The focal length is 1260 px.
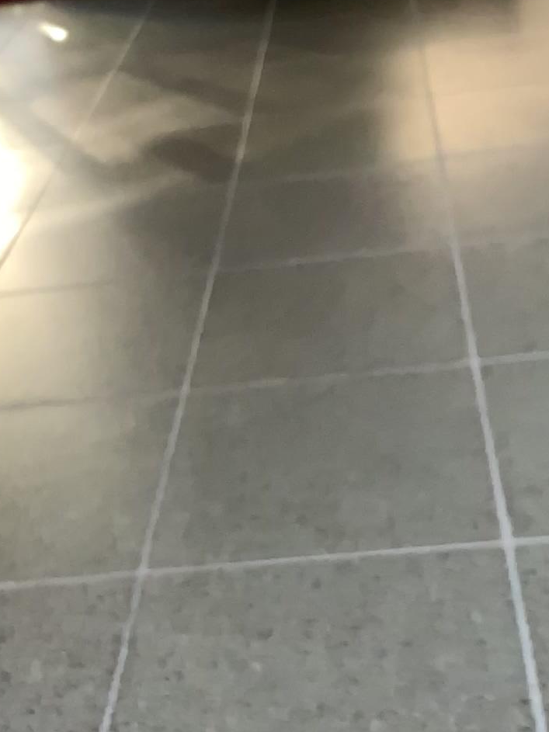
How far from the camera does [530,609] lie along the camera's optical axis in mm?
2141

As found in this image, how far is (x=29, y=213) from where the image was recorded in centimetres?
418

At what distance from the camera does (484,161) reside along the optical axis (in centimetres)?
396

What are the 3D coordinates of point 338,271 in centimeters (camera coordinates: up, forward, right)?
(26, 343, 18)

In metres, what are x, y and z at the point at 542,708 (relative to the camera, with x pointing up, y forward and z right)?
(-0.52, 1.94, 0.41)

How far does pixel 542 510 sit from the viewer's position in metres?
2.37

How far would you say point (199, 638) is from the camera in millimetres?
2209

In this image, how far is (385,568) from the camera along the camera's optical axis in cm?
230

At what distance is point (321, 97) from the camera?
4764mm

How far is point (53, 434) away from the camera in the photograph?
2893 millimetres

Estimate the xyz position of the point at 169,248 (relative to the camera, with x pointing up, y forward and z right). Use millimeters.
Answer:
(353, 3753, -314)

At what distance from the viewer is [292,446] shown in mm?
2697
